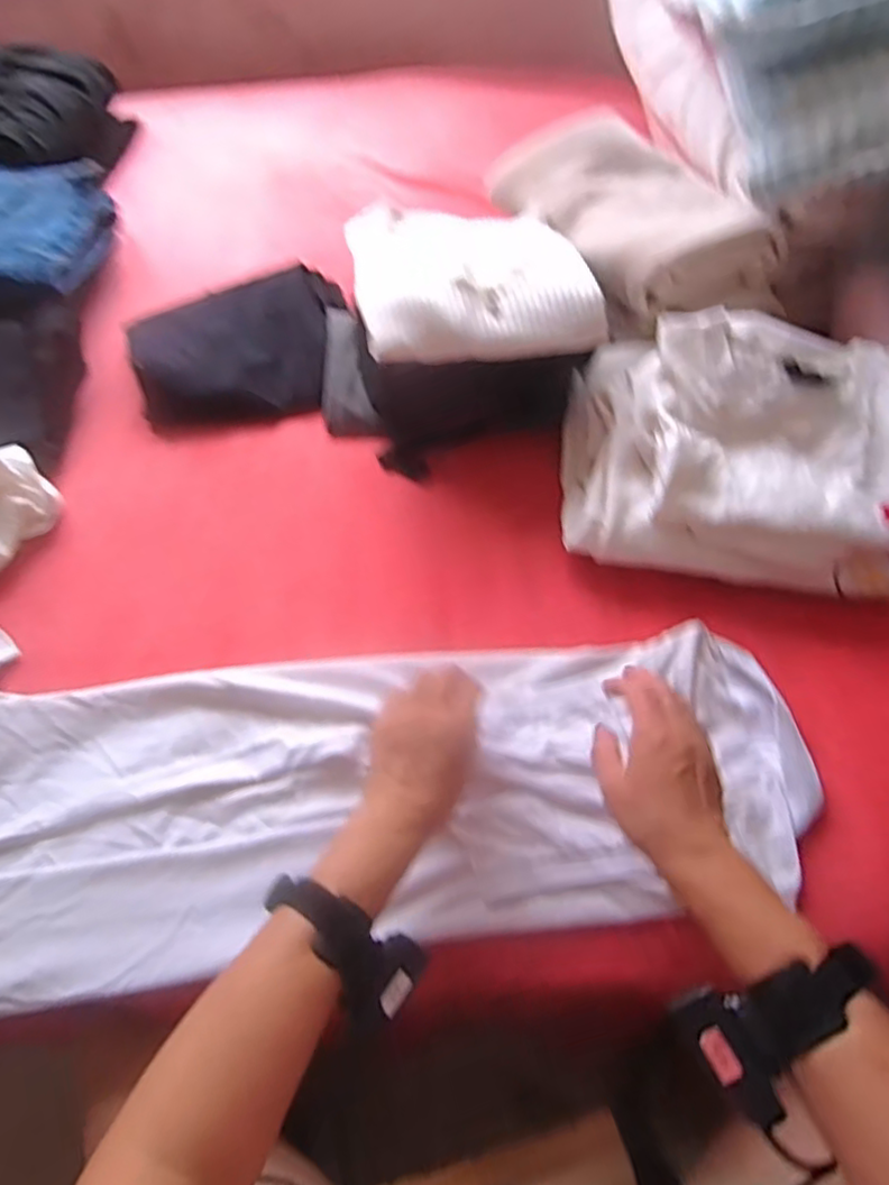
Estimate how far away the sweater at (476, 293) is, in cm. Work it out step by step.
Edge pixels: (353, 293), (603, 294)
Physical size ≈ 24.8 cm
Size in the image = √((603 - 353)² + (294 - 293)²) = 250 px
Focal length ≈ 710 px
Distance = focal length × physical size / size in the image = 710 × 24.8 / 250 = 70.4 cm
